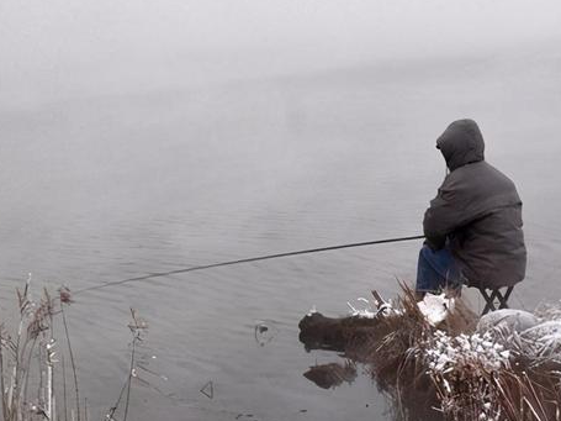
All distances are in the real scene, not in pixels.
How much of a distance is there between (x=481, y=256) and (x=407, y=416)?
1.22m

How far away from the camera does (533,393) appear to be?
5.43m

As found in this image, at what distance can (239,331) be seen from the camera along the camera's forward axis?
8593 millimetres

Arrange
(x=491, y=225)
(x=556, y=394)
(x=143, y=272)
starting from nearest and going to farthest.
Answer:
(x=556, y=394), (x=491, y=225), (x=143, y=272)

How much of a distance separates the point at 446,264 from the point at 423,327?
64 centimetres

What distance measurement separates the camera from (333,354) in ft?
23.9

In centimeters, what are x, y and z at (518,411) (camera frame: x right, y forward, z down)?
(120, 541, 102)

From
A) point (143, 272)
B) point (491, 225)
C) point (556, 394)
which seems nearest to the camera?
point (556, 394)

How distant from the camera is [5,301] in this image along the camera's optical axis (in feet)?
34.3

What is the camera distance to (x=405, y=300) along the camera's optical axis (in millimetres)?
6466

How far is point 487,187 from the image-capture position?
21.7 ft

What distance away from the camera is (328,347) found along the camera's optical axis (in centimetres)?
747

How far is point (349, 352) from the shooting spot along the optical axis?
23.4 ft

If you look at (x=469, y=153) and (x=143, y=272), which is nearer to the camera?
(x=469, y=153)

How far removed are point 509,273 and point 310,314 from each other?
1.77 metres

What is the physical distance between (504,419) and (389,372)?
3.84 feet

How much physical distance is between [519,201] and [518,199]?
0.03 meters

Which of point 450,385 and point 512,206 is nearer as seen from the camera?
point 450,385

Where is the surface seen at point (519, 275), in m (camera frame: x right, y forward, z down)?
(1.51, 6.73, 0.41)

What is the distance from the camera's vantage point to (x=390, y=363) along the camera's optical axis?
653 centimetres

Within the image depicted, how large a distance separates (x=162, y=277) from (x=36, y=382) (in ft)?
11.8

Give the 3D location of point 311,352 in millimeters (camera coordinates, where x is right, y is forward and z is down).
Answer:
(216, 7507, 993)

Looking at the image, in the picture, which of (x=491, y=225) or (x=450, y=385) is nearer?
(x=450, y=385)
